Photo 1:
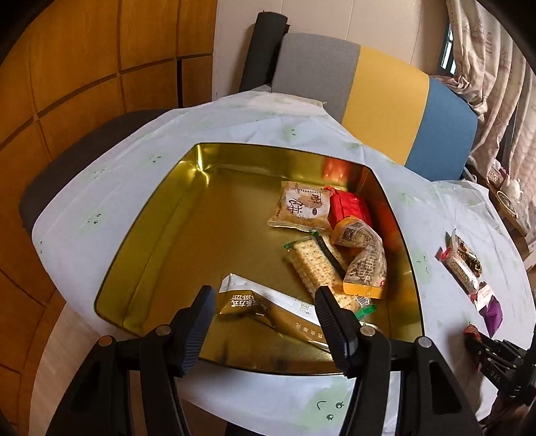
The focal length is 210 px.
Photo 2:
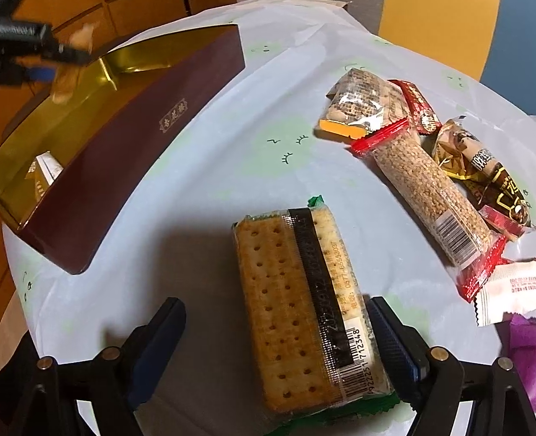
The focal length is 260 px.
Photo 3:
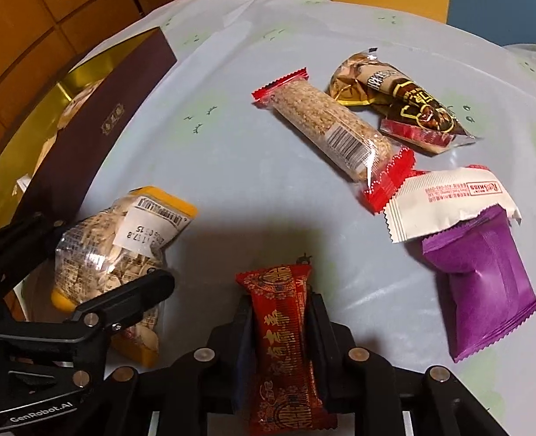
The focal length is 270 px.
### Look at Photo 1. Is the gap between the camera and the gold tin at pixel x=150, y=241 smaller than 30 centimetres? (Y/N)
Y

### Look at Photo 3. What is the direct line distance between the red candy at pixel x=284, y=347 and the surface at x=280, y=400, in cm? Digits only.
2.3

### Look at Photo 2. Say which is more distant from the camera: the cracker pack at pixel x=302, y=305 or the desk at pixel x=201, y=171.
desk

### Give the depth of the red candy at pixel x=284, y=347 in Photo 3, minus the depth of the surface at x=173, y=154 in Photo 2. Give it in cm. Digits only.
-8.4

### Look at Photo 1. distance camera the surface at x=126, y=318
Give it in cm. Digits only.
15.3

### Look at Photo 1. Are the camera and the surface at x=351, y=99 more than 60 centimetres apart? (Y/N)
Y

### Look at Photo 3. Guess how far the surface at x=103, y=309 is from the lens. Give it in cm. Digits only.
9.7

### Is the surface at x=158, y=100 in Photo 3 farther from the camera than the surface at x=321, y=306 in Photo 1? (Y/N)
Y

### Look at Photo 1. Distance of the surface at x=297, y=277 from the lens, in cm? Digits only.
21.0

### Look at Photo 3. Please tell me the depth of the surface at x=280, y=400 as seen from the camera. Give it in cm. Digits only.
9.0

